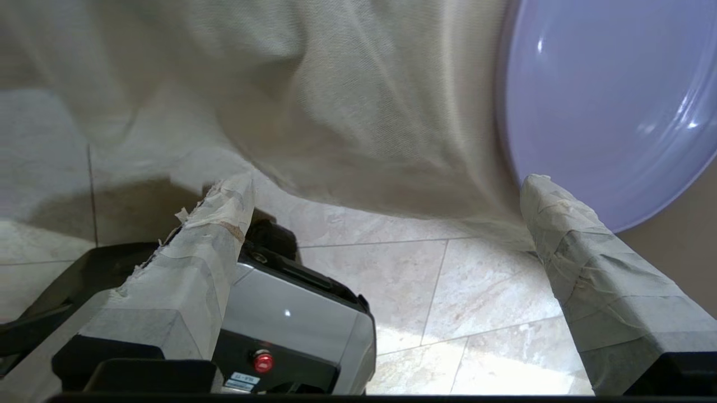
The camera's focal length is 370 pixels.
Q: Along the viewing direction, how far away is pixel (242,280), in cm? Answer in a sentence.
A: Pixel (242,280) sits about 43.3 centimetres away.
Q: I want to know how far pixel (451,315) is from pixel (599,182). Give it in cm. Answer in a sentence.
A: I'd say 87.5 centimetres.
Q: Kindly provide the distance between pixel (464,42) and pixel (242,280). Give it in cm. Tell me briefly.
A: Close to 36.8 centimetres.
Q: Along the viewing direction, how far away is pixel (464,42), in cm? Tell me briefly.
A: About 15.7 centimetres from the camera.
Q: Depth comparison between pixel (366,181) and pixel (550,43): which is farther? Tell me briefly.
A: Pixel (366,181), by depth.
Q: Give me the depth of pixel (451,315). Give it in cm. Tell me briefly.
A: Somewhere near 102.4 centimetres.
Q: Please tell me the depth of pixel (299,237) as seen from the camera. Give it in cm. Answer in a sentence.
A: The camera is 72.7 centimetres from pixel (299,237).
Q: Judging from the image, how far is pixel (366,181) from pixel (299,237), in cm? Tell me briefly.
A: About 50.0 centimetres.
